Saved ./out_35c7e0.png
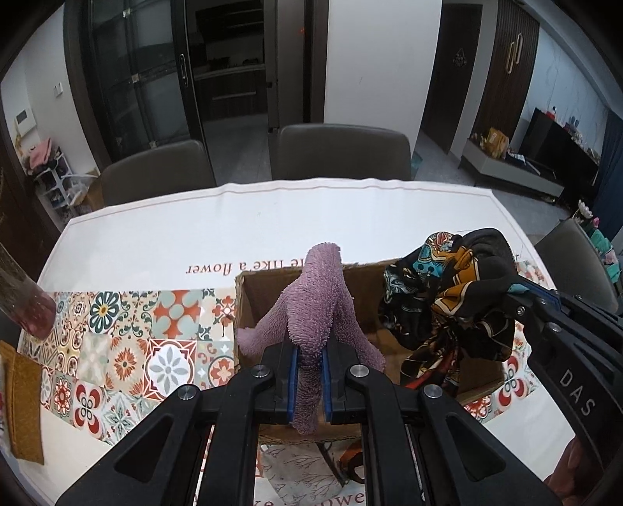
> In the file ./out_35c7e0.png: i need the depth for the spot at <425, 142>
8.4 feet
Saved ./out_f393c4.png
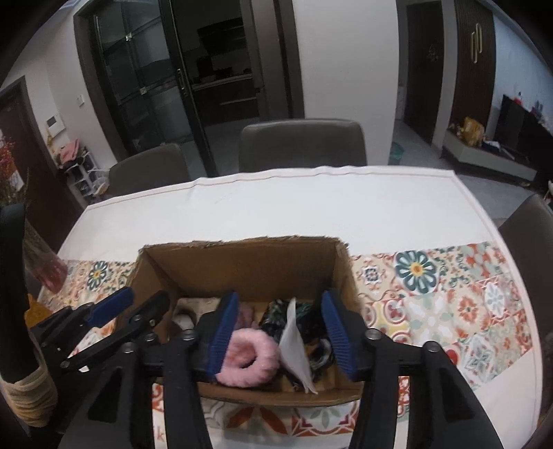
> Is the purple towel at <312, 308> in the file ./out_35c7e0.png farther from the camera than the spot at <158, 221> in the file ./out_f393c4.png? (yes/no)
no
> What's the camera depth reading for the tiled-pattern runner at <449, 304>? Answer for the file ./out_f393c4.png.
0.9 feet
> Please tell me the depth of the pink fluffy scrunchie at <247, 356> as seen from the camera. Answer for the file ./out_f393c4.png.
0.8 feet
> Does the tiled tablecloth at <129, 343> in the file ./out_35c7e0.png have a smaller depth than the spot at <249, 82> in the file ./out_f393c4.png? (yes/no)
yes
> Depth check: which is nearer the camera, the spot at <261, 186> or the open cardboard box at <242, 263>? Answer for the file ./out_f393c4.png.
the open cardboard box at <242, 263>
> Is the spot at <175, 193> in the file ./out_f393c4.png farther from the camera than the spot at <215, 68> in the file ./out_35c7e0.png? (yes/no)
no
